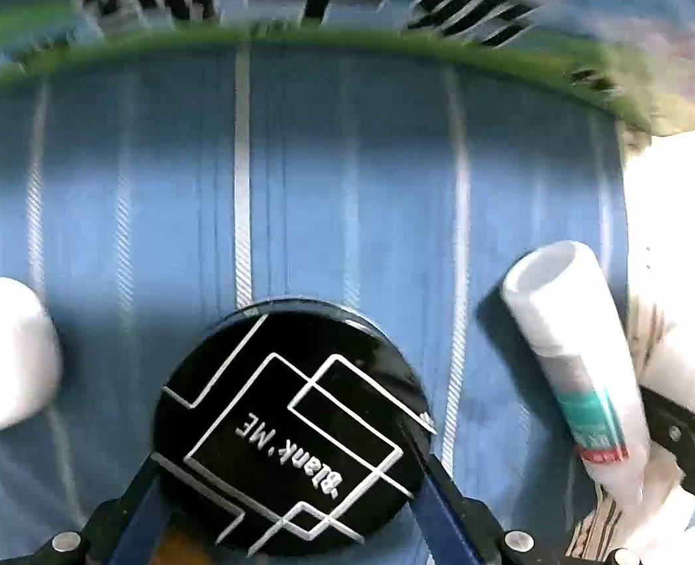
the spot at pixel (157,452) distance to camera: 86 mm
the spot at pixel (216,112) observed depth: 98 mm
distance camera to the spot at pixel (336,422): 92 mm
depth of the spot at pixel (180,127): 96 mm
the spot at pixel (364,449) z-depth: 93 mm
